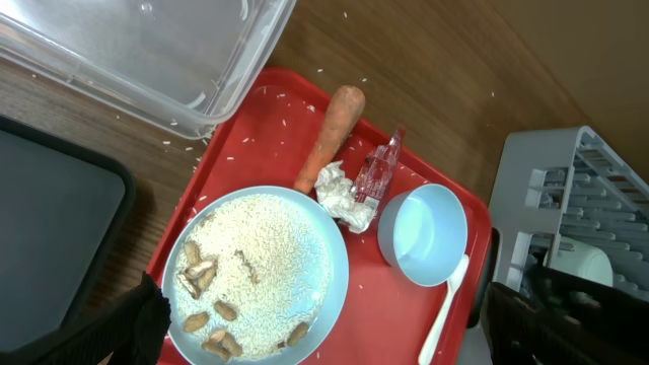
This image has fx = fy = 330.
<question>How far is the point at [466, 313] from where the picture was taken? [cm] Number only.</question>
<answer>45.4</answer>
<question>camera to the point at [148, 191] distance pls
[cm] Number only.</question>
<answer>28.9</answer>
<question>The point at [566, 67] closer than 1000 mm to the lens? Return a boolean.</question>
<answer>True</answer>
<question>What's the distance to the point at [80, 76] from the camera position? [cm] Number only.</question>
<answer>24.5</answer>
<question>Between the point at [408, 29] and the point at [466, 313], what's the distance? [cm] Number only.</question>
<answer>39.7</answer>
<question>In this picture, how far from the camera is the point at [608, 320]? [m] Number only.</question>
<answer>0.238</answer>
